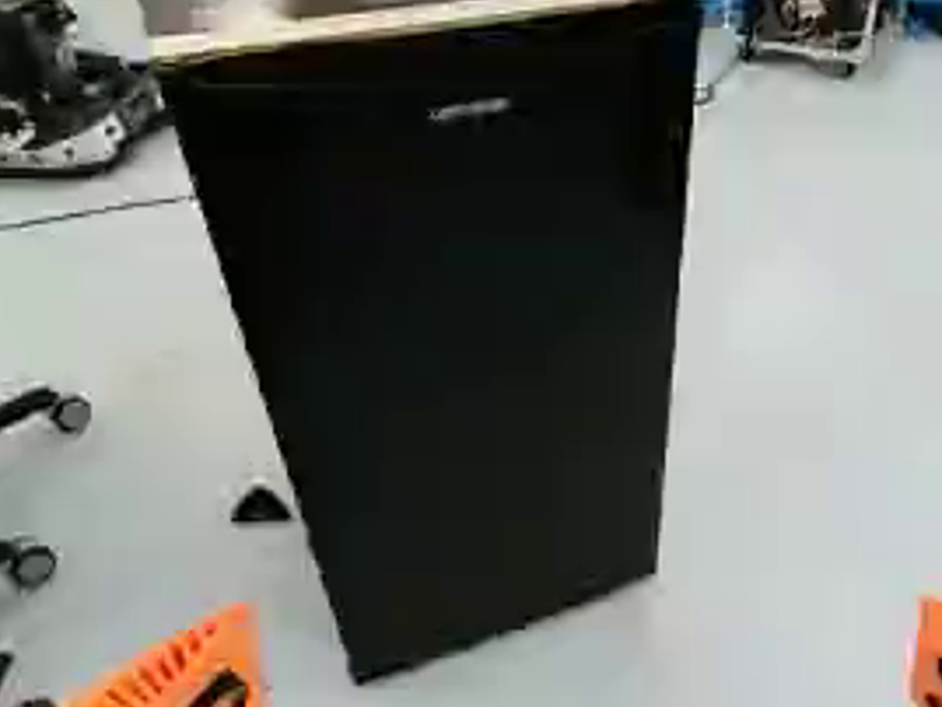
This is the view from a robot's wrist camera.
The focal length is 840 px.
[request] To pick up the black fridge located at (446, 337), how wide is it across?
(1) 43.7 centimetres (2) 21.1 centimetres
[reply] (1) 43.7 centimetres
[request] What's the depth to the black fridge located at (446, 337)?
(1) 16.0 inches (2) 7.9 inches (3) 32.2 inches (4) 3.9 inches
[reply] (3) 32.2 inches
